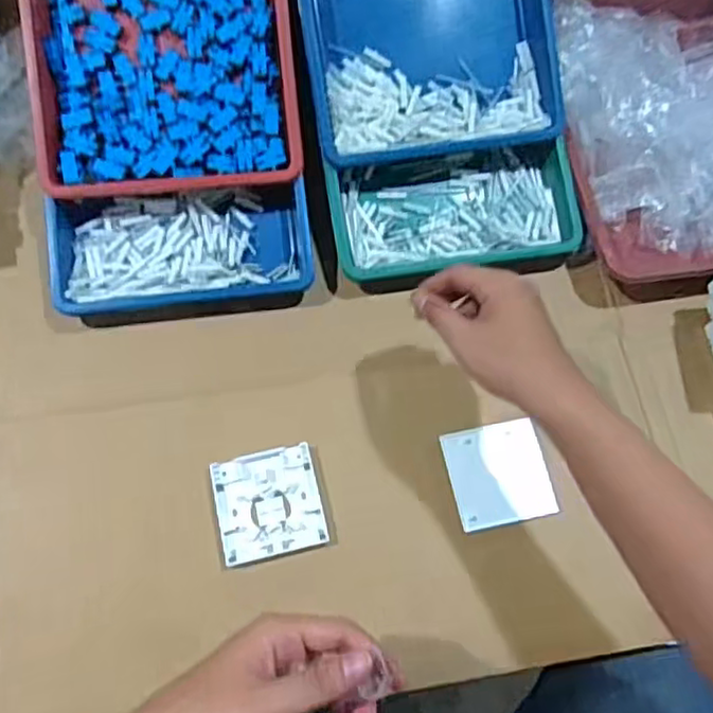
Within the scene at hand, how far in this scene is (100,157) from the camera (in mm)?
637

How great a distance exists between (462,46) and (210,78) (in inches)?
9.83

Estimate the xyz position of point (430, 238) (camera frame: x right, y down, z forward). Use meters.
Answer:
(0.073, -0.115, 0.679)

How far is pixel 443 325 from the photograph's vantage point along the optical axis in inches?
20.18

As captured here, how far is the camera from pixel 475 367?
49.3 centimetres

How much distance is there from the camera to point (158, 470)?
1.998ft

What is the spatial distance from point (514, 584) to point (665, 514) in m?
0.19

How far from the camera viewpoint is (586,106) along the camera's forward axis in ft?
2.23

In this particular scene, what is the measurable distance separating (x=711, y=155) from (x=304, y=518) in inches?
20.82

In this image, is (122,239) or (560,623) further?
(122,239)

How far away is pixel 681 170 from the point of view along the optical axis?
690 millimetres

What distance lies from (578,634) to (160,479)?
371mm

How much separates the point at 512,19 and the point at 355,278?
12.03 inches

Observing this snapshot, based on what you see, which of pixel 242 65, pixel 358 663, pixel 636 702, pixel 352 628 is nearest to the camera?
pixel 358 663

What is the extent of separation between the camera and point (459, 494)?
61.4 cm

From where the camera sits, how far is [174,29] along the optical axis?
651mm

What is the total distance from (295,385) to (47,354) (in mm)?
229

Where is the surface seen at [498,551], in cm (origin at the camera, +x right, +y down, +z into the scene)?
(12.0, 16.5, 59.5)

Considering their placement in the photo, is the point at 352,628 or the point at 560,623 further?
the point at 560,623

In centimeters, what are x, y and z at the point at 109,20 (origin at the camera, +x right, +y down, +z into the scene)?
(-23.0, -31.4, 64.3)

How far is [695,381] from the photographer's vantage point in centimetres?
65.9

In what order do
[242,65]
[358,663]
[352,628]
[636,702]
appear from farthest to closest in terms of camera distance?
[242,65] > [636,702] > [352,628] > [358,663]
